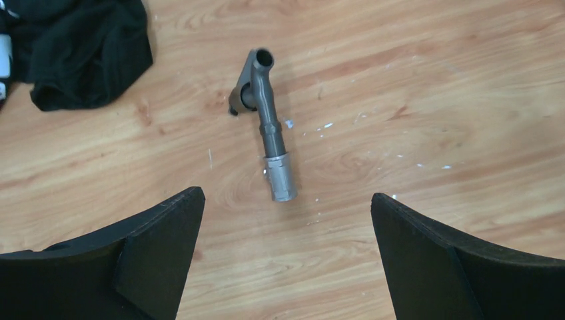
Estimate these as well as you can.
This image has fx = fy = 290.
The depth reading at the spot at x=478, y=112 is 28.8 cm.
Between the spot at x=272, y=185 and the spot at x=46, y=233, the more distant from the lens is the spot at x=46, y=233.
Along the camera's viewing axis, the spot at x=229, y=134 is 31.5 cm out.
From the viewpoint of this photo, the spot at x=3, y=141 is 34.6 cm away.
